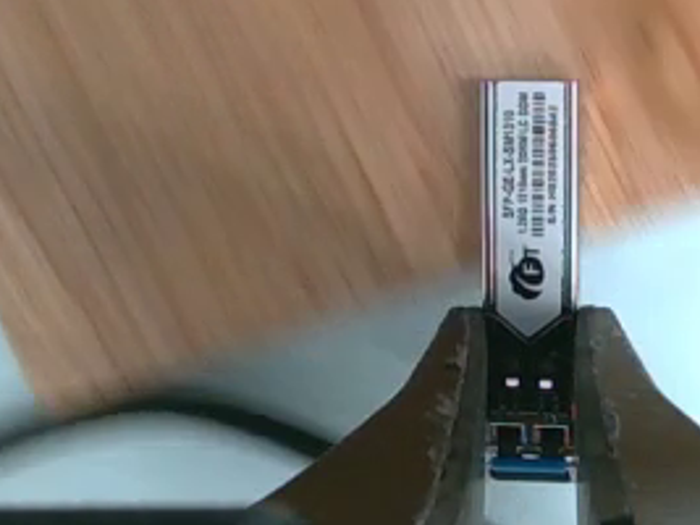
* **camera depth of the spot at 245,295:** 6 inches
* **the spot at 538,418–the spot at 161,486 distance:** 3 inches
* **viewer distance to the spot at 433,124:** 6 inches
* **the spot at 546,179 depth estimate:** 6 inches
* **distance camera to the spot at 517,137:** 6 inches
